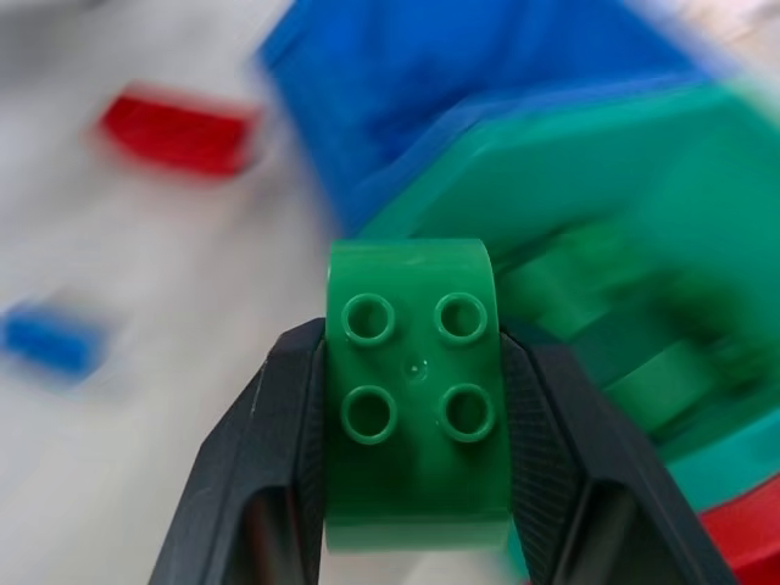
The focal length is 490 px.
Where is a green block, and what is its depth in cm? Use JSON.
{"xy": [414, 404], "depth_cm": 8.5}
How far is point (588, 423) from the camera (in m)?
0.061
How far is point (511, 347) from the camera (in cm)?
8.1
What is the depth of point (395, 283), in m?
0.092
